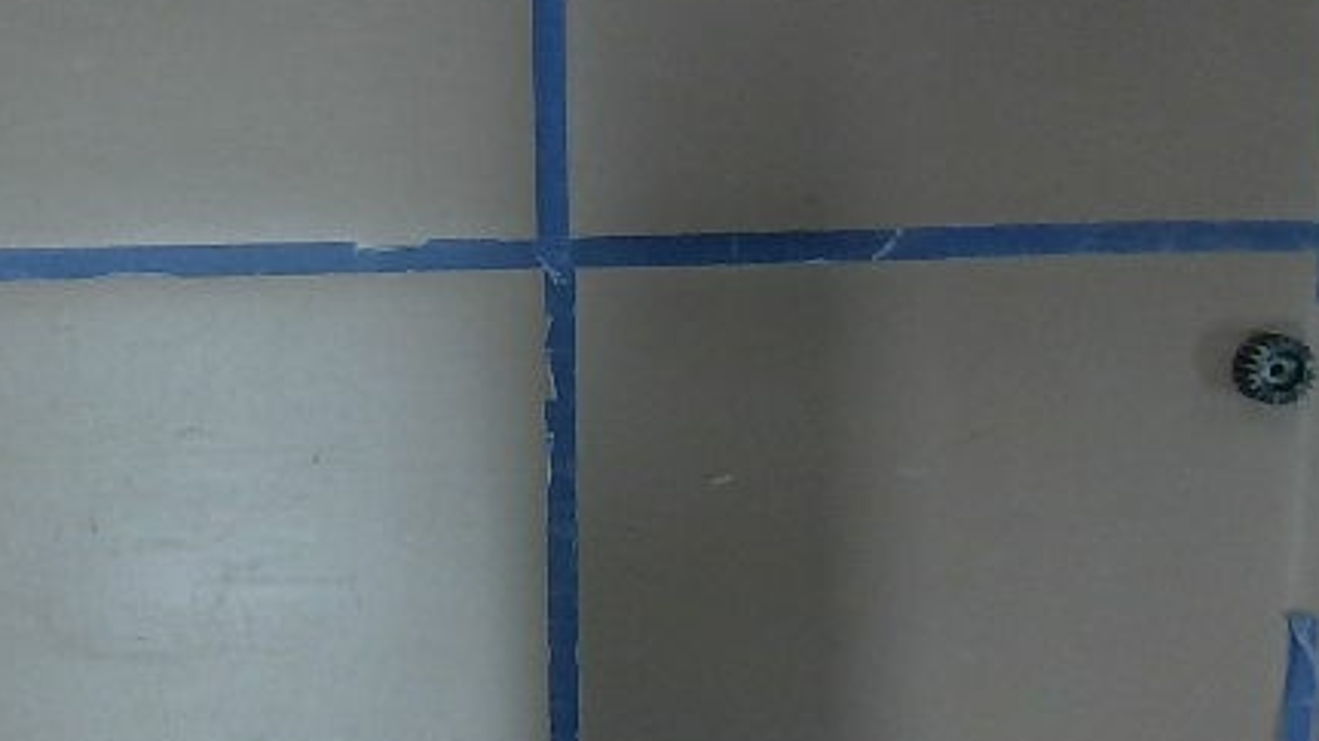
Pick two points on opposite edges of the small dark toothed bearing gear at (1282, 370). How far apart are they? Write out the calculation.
Physical span ≈ 2.5 cm
Endpoints: (1234, 360), (1315, 377)
Span in the image = √((1315 − 1234)² + (377 − 360)²) = 83 px
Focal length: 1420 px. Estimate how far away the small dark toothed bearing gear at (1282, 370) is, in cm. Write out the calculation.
Depth = focal length × physical span / span in the image = 1420 × 2.5 / 83 = 42.8 cm
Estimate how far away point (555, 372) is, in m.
0.451
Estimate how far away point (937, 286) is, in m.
0.444
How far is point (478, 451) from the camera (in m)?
0.455
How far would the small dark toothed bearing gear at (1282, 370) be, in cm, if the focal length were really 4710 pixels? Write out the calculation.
Depth = focal length × physical span / span in the image = 4710 × 2.5 / 83 = 141.9 cm
